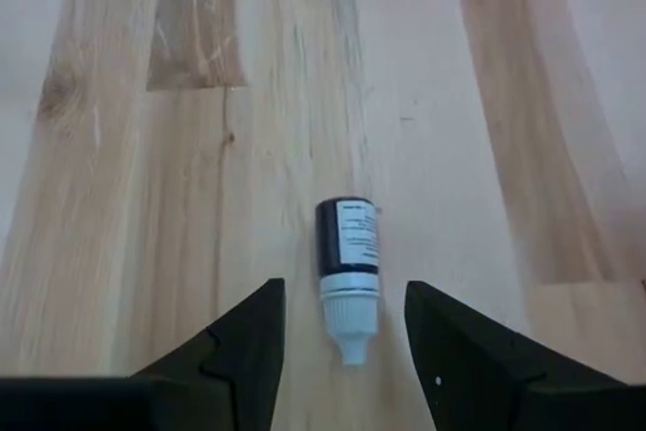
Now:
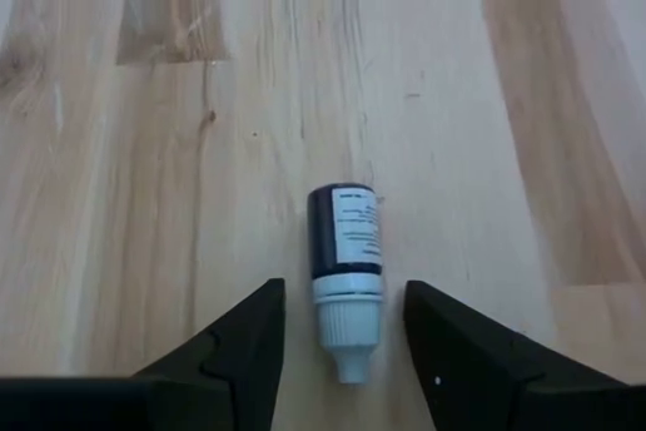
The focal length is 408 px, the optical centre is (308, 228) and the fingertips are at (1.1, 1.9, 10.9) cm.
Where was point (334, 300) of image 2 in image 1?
[338, 295]
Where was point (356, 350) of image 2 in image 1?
[357, 336]
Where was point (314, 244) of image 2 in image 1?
[321, 248]
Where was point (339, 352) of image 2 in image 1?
[343, 338]
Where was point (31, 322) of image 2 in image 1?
[78, 313]
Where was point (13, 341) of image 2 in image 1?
[63, 329]
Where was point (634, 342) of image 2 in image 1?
[595, 334]
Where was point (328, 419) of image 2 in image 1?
[334, 395]
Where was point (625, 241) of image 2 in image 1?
[588, 246]
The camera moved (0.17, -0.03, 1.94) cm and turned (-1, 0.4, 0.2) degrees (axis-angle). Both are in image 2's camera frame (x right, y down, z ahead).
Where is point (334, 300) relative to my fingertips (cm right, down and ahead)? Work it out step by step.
Same point in image 1: (338, 295)
Lens distortion: small
Without the rotation = (338, 295) rotated by (1, -0.4, -0.2) degrees = (335, 288)
Disparity in y = 288 - 300 = -12 px
Pixels from centre = 288 - 228 = 60 px
Depth = (focal length * move down - pixels from centre * move ahead) / disparity = (408 * (-0.03) - 60 * 1.94) / (-12) = (-12.24 - 116.4) / (-12) = -128.64 / (-12) = 10.7 cm
Right of the camera = (x - centre x) * depth / focal length = (334 - 308) * 10.7 / 408 = 0.7 cm
Down from the camera = (y - centre y) * depth / focal length = (300 - 228) * 10.7 / 408 = 1.9 cm
From the fingertips = (right, down, depth) - fingertips = (0.7, 1.9, 10.7) - (1.1, 1.9, 10.9) = (-0.4, 0.0, -0.2) cm
Between the fingers? yes
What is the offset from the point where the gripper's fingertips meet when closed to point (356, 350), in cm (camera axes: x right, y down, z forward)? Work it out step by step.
Same point in image 1: (357, 336)
Lens distortion: small
Without the rotation = (357, 336) rotated by (1, -0.4, -0.2) degrees = (354, 328)
Disparity in y = 328 - 350 = -22 px
Pixels from centre = 328 - 228 = 100 px
Depth = (focal length * move down - pixels from centre * move ahead) / disparity = (408 * (-0.03) - 100 * 1.94) / (-22) = (-12.24 - 194) / (-22) = -206.24 / (-22) = 9.4 cm
Right of the camera = (x - centre x) * depth / focal length = (356 - 308) * 9.4 / 408 = 1.1 cm
Down from the camera = (y - centre y) * depth / focal length = (350 - 228) * 9.4 / 408 = 2.8 cm
From the fingertips = (right, down, depth) - fingertips = (1.1, 2.8, 9.4) - (1.1, 1.9, 10.9) = (0.0, 0.9, -1.5) cm
Between the fingers? yes
